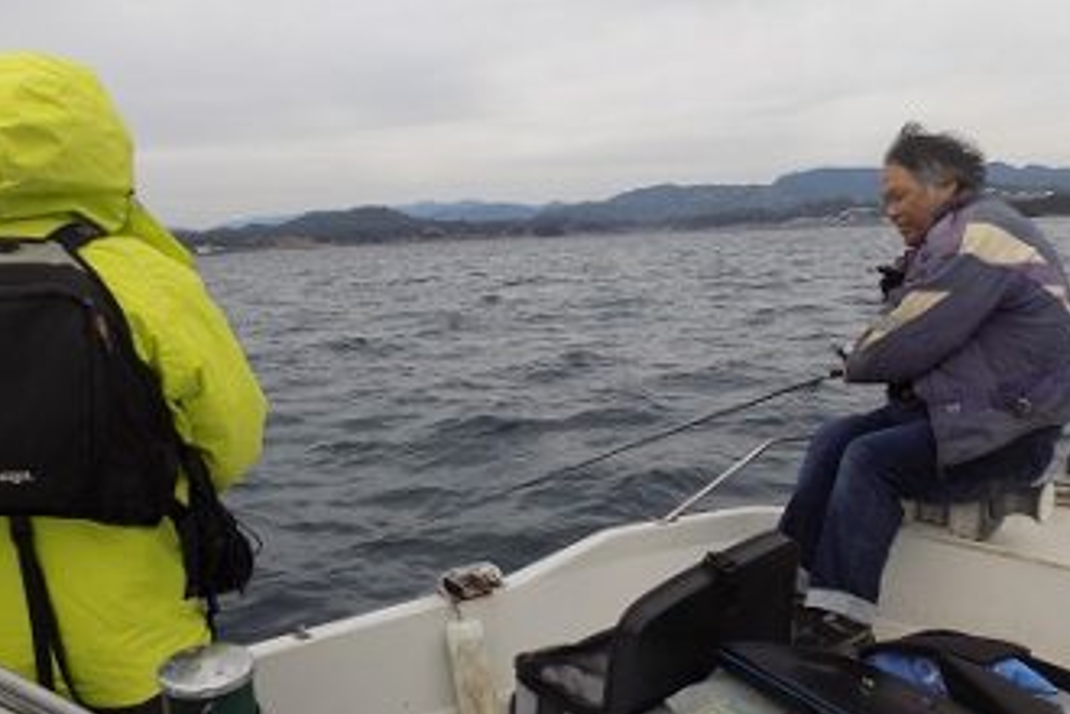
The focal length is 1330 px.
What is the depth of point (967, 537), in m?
3.002
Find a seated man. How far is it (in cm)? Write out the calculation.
Location: (938, 378)
Endpoints: (834, 644), (1003, 202)
Span in pixels = √((1003 − 834)² + (644 − 202)²) = 473 px
Actual span ≈ 102.4 cm
Distance = focal length × actual span ÷ span in pixels = 1330 × 102.4 ÷ 473 = 287.9 cm
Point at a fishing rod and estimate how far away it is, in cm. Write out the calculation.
Location: (672, 433)
Endpoints: (491, 498), (838, 371)
Span in pixels = √((838 − 491)² + (498 − 371)²) = 370 px
Actual span ≈ 98.3 cm
Distance = focal length × actual span ÷ span in pixels = 1330 × 98.3 ÷ 370 = 353.3 cm
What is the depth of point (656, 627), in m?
1.838
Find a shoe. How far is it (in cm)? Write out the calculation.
Location: (828, 631)
Endpoints: (792, 624), (873, 640)
Span in pixels = √((873 − 792)² + (640 − 624)²) = 83 px
Actual span ≈ 17.7 cm
Distance = focal length × actual span ÷ span in pixels = 1330 × 17.7 ÷ 83 = 283.6 cm
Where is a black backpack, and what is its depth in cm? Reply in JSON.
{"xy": [24, 417], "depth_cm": 179.1}
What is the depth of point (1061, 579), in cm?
281.5
